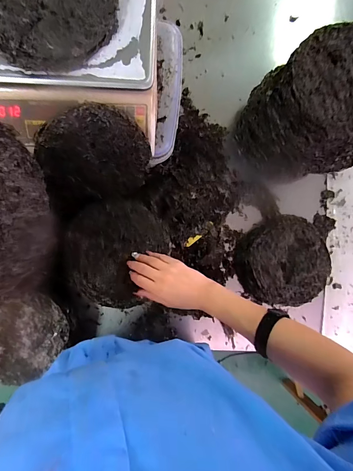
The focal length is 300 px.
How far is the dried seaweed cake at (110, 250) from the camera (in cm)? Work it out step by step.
Edge pixels: (120, 198), (119, 309)
Real size: about 21.7 cm
Size in the image = sqrt((120 - 119)^2 + (309 - 198)^2) = 111 px
Distance = focal length * real size / size in the image = 300 * 21.7 / 111 = 58.6 cm
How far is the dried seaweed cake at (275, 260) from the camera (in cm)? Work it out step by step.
Edge pixels: (232, 261), (330, 261)
Real size: about 24.5 cm
Size in the image = 330 - 232 = 98 px
Distance = focal length * real size / size in the image = 300 * 24.5 / 98 = 75.0 cm
